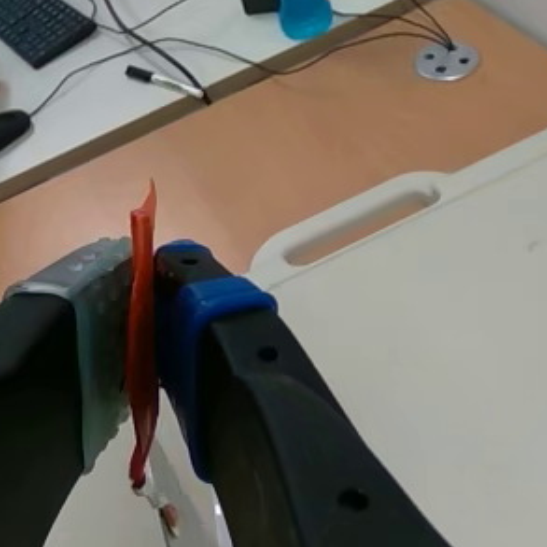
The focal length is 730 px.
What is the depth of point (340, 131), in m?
0.834
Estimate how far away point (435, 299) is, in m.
0.396
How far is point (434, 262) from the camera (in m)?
0.412
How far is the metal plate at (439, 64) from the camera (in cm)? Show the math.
Actual size ≈ 7.1 cm
Edge pixels: (417, 61), (478, 61)
Size in pixels = 478 - 417 = 61 px
Depth = focal length * actual size / size in pixels = 730 * 7.1 / 61 = 85.0 cm
